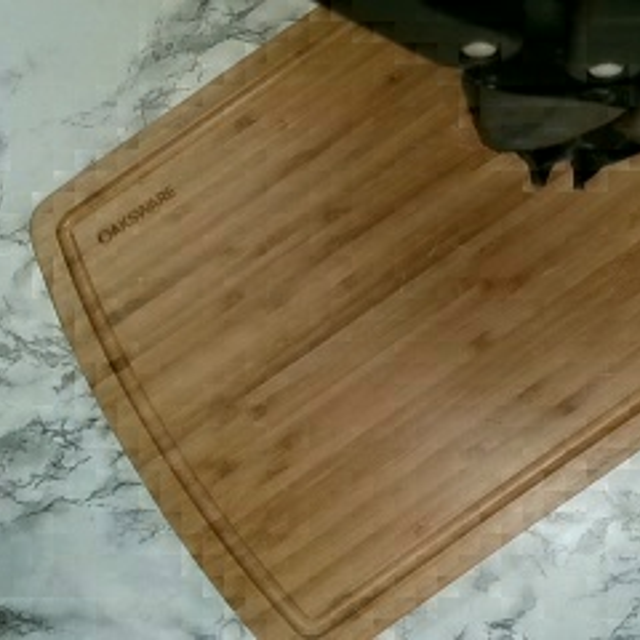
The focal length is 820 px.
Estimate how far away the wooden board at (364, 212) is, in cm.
44.3
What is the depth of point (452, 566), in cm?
41.0
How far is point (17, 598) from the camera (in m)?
0.432
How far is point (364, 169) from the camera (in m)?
0.442
